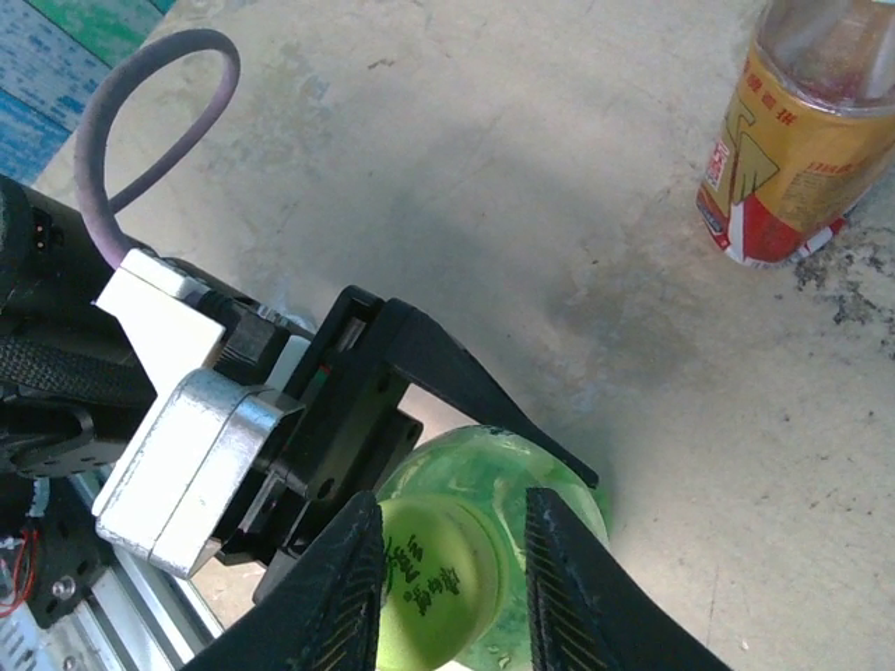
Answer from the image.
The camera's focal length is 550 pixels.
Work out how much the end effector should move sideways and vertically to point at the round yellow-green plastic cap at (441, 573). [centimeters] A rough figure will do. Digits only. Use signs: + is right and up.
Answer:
0, -1
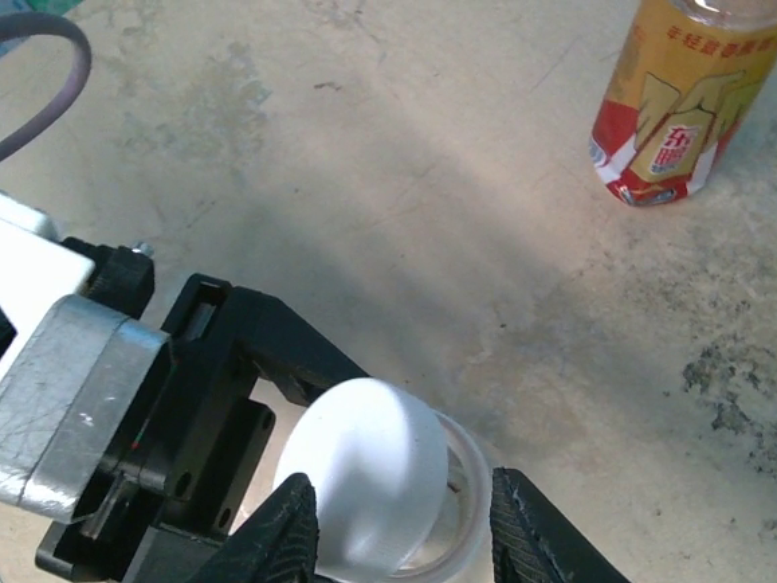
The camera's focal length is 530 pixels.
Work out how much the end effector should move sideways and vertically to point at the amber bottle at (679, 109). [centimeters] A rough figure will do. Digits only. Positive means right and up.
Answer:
13, 5
